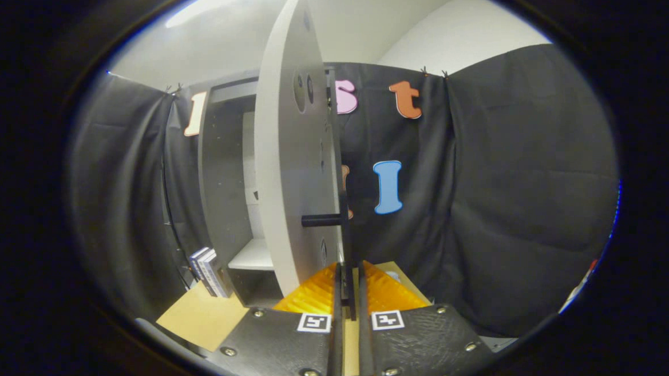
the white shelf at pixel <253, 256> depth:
21.5 inches.
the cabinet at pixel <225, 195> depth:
21.4 inches.
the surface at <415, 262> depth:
39.3 inches.
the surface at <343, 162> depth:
34.9 inches.
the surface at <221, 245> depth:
18.2 inches.
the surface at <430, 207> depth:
37.7 inches.
